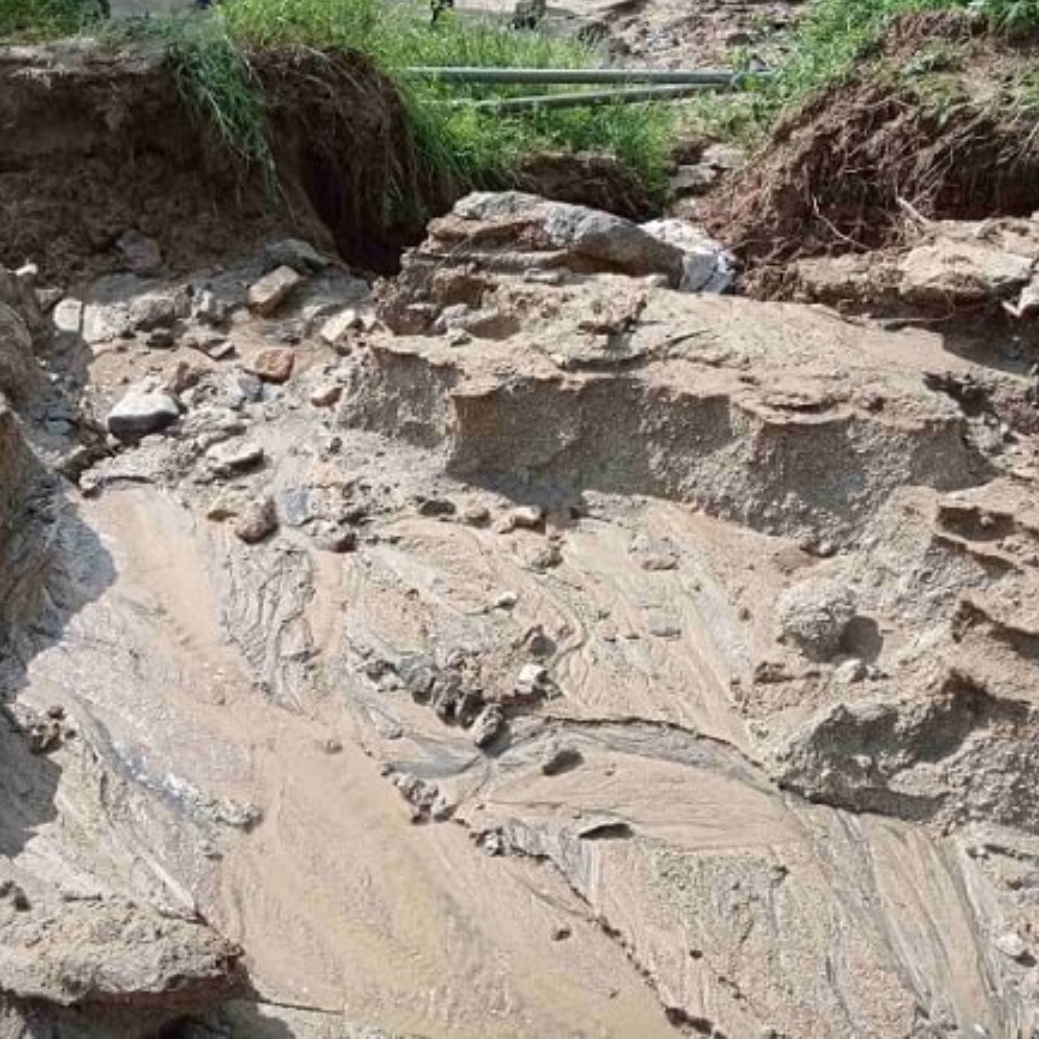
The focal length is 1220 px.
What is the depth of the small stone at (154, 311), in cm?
550.6
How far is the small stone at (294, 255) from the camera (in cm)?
577.7
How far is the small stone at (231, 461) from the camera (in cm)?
446.5
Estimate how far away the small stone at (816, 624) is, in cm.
332.6
